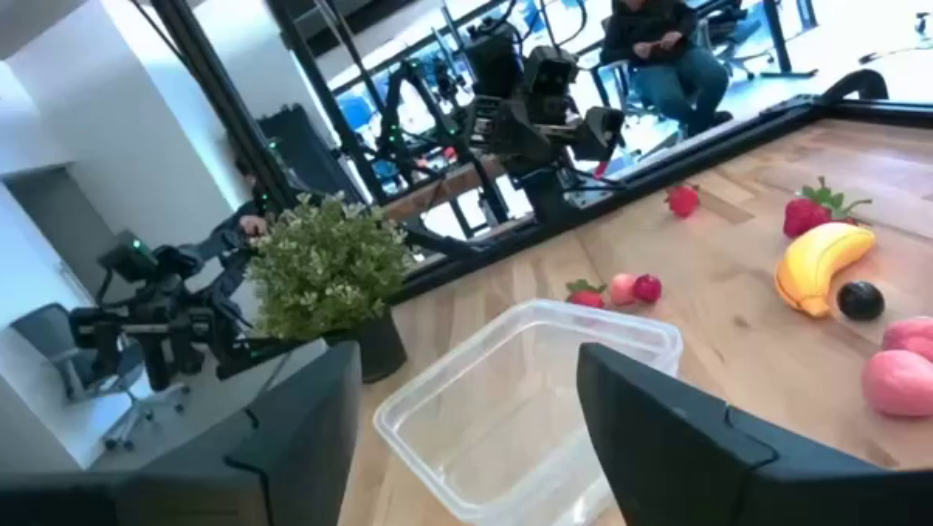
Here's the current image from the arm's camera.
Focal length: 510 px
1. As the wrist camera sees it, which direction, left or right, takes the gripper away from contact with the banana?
left
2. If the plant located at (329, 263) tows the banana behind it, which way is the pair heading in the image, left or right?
left
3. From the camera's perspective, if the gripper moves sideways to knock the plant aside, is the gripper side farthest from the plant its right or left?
right
